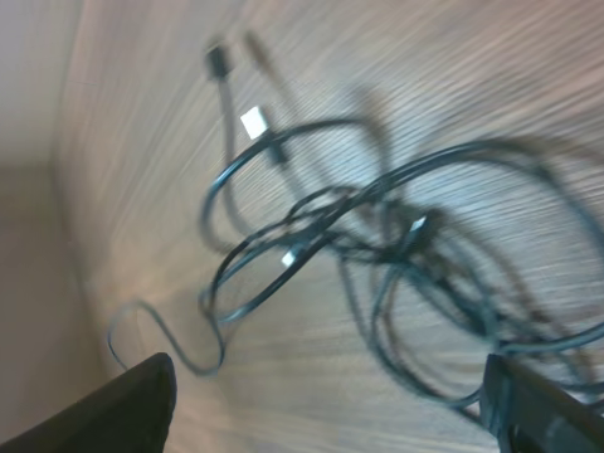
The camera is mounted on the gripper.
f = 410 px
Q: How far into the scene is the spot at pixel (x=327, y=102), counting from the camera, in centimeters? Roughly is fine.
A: About 22 centimeters.
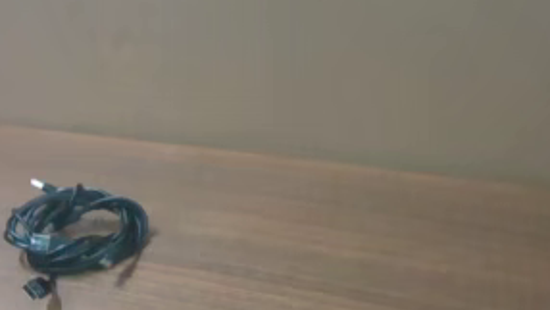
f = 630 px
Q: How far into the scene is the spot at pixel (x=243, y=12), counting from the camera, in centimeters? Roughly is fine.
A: About 65 centimeters.
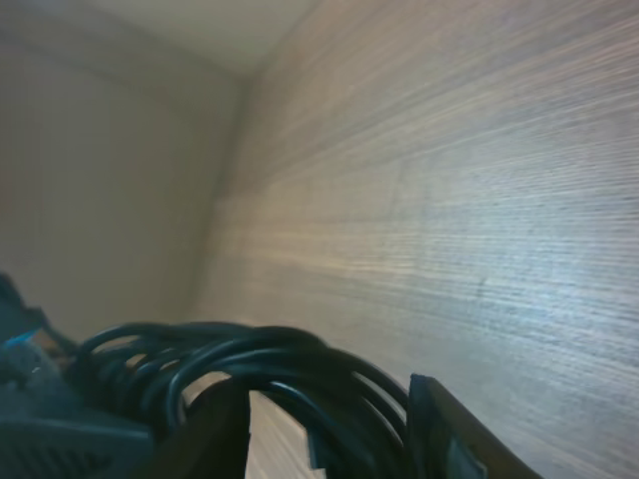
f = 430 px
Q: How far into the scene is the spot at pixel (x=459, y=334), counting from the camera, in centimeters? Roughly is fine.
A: About 25 centimeters.
